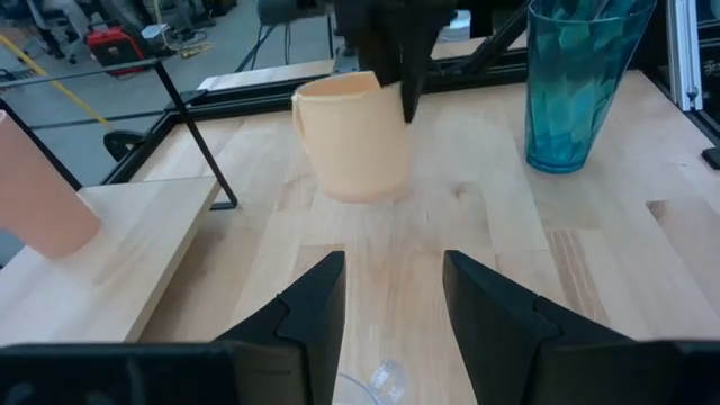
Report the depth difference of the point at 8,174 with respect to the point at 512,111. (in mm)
-170
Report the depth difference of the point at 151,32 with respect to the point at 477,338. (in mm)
3501
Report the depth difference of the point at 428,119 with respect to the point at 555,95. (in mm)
171
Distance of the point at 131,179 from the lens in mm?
530
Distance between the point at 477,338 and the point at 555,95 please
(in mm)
312
